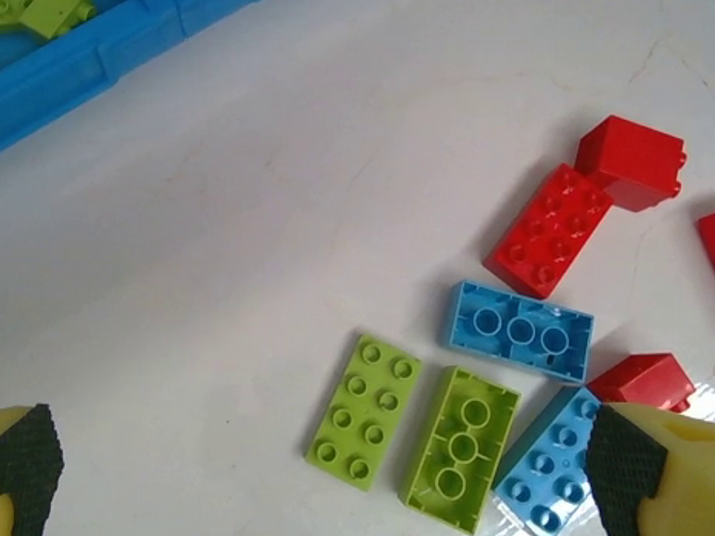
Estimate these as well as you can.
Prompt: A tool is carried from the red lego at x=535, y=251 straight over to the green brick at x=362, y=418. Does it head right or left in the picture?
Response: Left.

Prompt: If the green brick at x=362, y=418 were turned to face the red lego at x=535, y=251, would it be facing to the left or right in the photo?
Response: Right.

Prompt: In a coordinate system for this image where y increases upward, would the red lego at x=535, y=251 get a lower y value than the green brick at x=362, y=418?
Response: No.

